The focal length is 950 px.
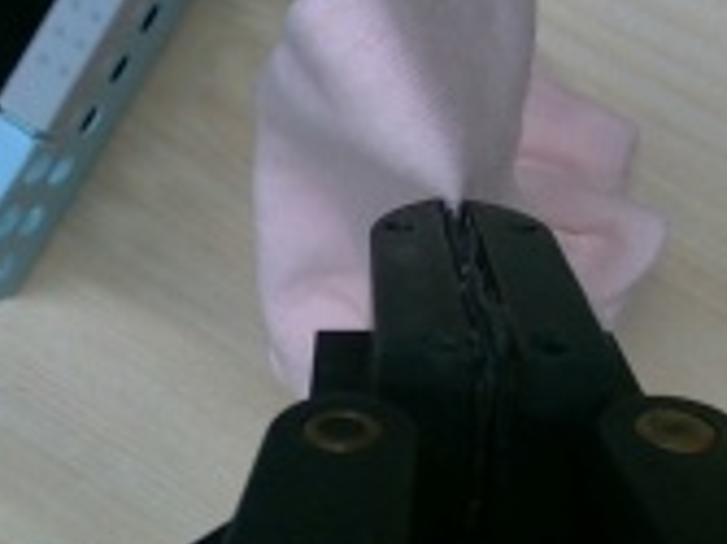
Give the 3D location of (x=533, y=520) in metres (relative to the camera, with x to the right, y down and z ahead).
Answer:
(0.014, 0.021, 0.080)

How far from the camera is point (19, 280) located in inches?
10.19

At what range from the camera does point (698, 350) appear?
252 mm

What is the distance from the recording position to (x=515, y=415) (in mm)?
79

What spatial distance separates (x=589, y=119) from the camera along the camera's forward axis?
24.8cm

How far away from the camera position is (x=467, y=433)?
0.273 ft

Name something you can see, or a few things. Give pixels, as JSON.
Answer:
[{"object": "pink sock", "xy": [407, 110]}]

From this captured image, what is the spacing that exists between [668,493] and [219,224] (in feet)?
0.671

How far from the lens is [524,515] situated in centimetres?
8.0

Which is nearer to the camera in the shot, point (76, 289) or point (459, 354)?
point (459, 354)

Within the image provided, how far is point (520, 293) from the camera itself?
91 mm

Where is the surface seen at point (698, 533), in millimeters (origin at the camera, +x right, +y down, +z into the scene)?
(22, 17, 61)

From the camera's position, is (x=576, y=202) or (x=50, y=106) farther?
(x=576, y=202)

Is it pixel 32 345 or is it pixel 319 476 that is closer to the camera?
pixel 319 476

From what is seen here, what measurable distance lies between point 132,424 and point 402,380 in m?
0.197

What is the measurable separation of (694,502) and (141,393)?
21.6cm

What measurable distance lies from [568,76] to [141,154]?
11.8 centimetres

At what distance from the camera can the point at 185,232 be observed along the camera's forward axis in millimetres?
260
